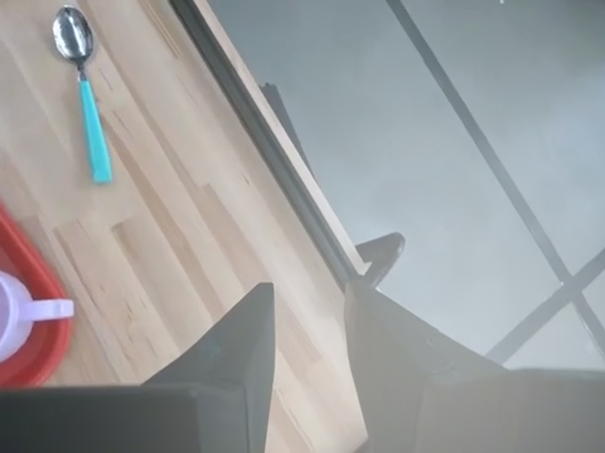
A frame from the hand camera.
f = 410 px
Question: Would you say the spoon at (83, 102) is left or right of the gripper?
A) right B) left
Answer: B

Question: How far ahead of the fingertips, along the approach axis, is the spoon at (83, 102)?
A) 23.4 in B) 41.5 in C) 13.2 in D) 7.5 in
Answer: C

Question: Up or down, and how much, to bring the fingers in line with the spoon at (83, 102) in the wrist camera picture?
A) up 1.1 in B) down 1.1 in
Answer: A

